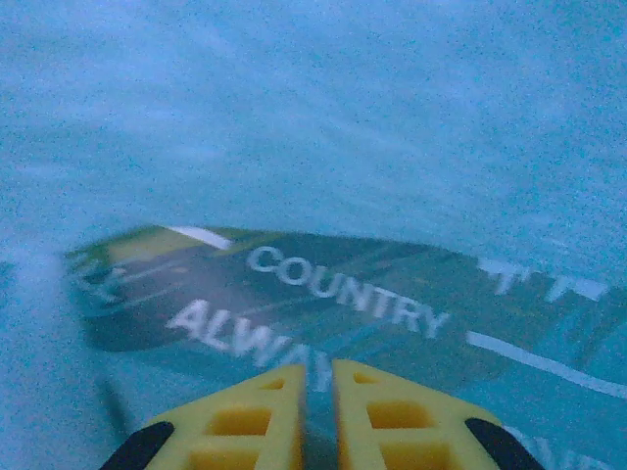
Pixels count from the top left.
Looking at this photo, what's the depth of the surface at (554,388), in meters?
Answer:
approximately 0.123 meters
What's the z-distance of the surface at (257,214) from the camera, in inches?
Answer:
approximately 6.1 inches
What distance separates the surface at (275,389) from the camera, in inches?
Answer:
approximately 3.0 inches
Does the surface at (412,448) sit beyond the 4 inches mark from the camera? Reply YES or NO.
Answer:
NO
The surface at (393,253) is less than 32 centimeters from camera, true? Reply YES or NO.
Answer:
YES
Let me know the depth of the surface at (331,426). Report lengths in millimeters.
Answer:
approximately 108 millimeters
